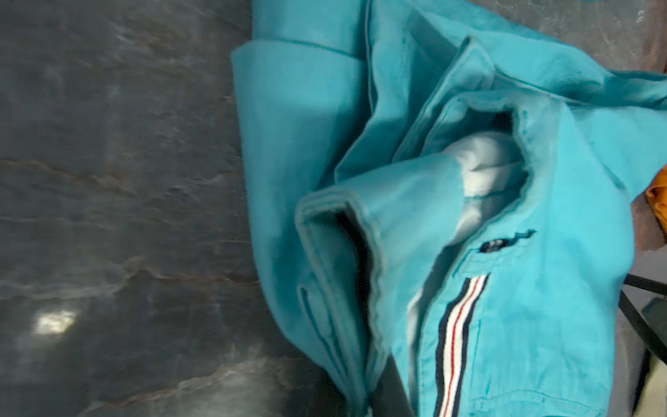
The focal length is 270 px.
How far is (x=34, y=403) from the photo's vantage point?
0.08m

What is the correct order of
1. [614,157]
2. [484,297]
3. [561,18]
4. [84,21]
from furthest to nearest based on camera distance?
1. [561,18]
2. [614,157]
3. [484,297]
4. [84,21]

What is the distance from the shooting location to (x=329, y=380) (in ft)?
0.25

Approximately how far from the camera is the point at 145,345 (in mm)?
93

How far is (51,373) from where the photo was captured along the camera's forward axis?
0.08m

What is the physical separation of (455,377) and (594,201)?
118mm

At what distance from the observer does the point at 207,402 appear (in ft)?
0.34

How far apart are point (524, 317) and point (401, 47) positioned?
0.481 feet

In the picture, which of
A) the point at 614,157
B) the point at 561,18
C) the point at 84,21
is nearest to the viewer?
the point at 84,21

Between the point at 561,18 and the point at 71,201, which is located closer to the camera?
the point at 71,201

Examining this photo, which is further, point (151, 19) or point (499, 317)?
point (499, 317)

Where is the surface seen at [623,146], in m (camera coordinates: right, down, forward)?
(0.173, -0.035, 0.152)

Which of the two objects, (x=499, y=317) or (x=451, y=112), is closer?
(x=451, y=112)

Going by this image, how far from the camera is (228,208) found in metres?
0.10

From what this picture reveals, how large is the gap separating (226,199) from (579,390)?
0.24 m

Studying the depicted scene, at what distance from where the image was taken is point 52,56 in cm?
7.6

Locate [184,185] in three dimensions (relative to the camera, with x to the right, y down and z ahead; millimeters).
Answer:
(-49, -7, 93)

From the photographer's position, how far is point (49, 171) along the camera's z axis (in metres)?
0.08

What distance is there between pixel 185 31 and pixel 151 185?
0.153ft

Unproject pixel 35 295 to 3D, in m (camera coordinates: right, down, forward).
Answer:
(-0.083, 0.023, 0.080)

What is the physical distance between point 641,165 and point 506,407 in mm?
166

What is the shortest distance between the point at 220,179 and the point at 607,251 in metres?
0.22

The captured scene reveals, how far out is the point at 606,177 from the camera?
5.59 inches
